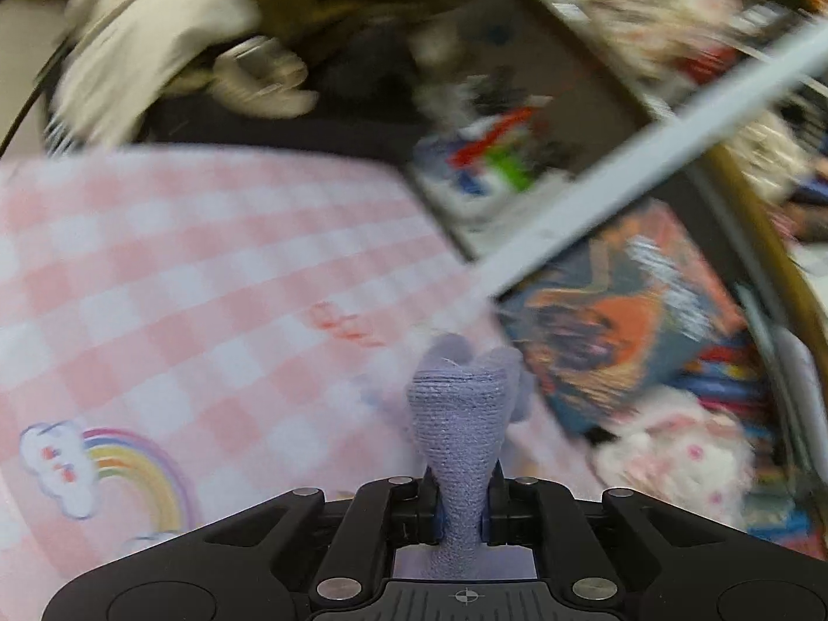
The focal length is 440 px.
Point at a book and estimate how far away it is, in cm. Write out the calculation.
Location: (621, 309)
Endpoints: (570, 247), (661, 382)
Size in pixels = sqrt((661 - 570)^2 + (382 - 247)^2) = 163 px
True size: about 17.1 cm
Depth = focal length * true size / size in pixels = 440 * 17.1 / 163 = 46.2 cm
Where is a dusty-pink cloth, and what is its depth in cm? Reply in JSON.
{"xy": [219, 325], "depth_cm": 20.2}
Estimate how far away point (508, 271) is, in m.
0.476
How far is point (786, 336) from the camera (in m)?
0.411
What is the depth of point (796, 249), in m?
0.420
